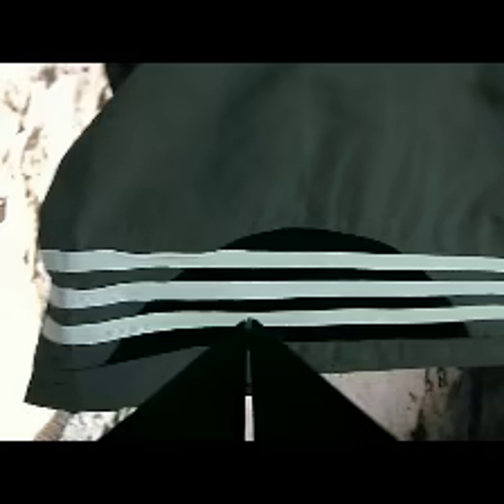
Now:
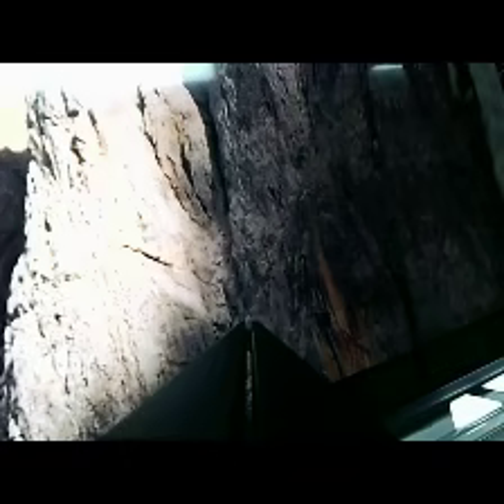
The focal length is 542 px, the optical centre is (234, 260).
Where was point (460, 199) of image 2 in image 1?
out of view
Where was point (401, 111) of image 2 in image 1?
out of view
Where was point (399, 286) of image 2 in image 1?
out of view
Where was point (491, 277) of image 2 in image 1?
out of view
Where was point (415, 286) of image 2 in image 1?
out of view
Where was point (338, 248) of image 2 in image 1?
out of view
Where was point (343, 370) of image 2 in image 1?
out of view
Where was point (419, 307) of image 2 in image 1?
out of view
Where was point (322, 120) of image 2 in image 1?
out of view
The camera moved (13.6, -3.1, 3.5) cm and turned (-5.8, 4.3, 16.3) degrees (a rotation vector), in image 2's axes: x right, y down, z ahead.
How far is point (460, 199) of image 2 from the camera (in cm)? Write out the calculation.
Same point in image 1: out of view, so can't triangulate
Estimated depth ≈ 40.0 cm
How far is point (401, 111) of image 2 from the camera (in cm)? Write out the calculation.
Same point in image 1: out of view, so can't triangulate
Estimated depth ≈ 38.1 cm
